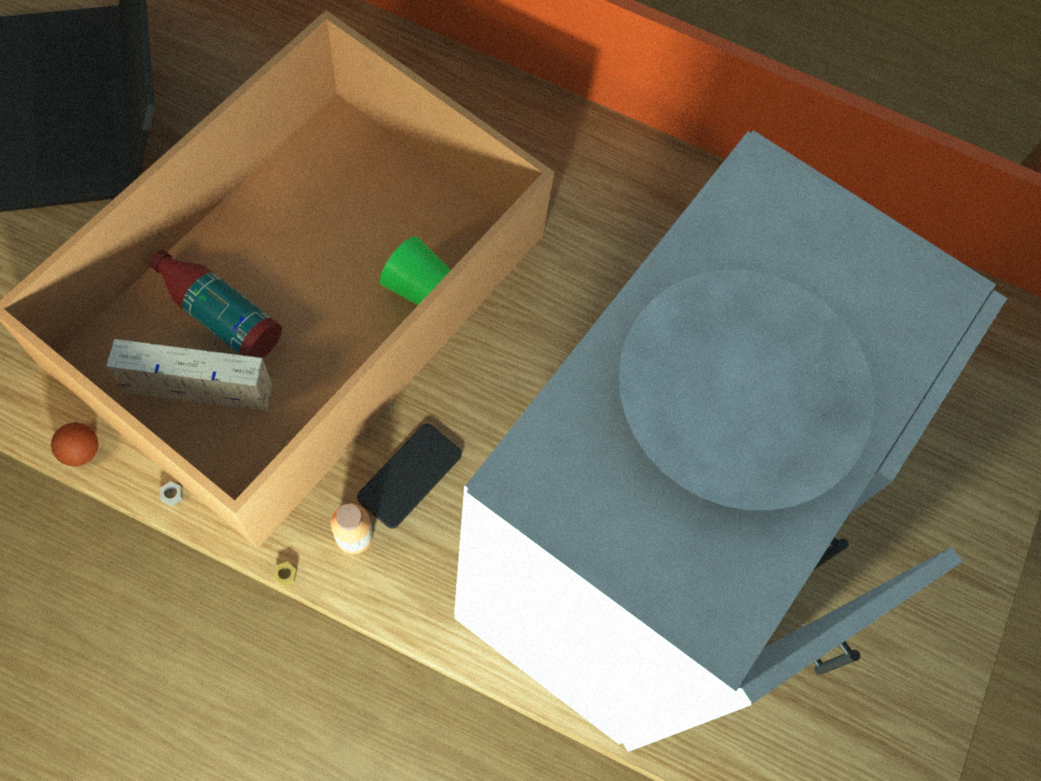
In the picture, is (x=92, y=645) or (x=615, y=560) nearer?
(x=615, y=560)

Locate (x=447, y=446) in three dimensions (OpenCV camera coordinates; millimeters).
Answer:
(-98, 75, 1470)

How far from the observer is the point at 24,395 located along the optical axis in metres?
1.46

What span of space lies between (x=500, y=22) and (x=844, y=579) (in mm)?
938

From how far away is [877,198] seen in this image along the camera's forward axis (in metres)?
1.60

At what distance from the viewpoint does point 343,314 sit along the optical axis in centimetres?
153.6

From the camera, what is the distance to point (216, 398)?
1451 millimetres

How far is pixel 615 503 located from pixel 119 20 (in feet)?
4.10

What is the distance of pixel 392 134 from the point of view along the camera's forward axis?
1649 millimetres

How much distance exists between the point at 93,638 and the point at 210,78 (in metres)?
1.00

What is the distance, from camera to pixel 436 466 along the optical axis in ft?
4.79

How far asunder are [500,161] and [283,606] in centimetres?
95.6

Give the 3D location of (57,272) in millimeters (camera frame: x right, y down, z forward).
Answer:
(-577, -147, 1370)

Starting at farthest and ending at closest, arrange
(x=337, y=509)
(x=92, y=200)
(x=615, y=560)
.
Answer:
(x=92, y=200) > (x=337, y=509) > (x=615, y=560)

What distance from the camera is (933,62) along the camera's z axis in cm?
256.6

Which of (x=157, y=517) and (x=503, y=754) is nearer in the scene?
(x=157, y=517)

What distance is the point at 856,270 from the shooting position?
96.2 cm
